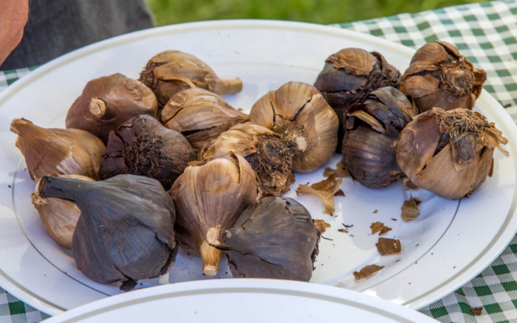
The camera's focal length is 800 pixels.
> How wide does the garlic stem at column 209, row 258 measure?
0.009 m
